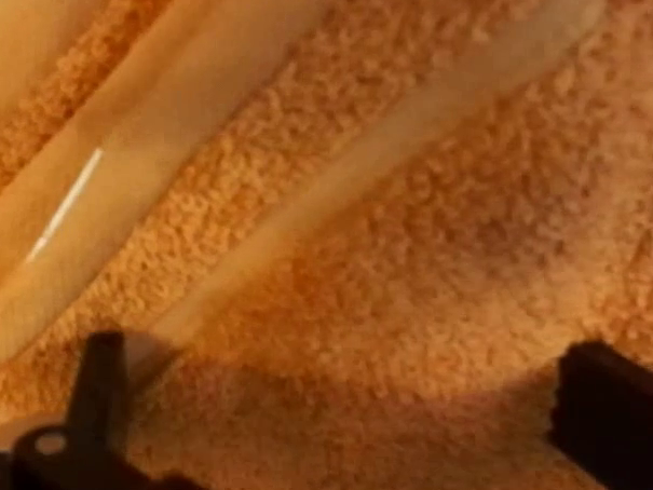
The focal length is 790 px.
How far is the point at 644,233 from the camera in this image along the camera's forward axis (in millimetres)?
145

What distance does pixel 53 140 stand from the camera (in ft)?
0.46

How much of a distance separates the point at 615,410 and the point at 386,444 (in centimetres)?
4.2

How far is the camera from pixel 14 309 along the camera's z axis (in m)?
0.15

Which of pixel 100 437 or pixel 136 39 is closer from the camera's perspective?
pixel 100 437

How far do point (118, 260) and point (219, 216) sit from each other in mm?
21

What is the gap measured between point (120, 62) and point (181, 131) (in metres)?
0.02

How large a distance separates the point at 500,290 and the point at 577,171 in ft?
0.08

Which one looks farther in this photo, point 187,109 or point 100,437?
point 187,109

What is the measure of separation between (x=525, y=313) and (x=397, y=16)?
58mm

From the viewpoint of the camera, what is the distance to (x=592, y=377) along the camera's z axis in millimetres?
154

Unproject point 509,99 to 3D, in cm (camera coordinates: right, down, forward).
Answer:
(2.9, -2.4, 13.7)

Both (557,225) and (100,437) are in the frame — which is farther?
(557,225)

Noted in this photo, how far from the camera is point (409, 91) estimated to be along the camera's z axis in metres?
0.14

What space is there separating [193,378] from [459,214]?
60 mm

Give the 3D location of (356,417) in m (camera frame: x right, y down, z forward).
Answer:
(0.006, 0.034, 0.157)

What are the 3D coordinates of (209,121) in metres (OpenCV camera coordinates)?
(-0.020, -0.021, 0.137)

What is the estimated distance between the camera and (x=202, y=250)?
0.14 meters

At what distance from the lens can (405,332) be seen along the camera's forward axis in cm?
15.0

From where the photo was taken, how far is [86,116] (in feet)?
0.45

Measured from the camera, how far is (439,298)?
0.15 metres
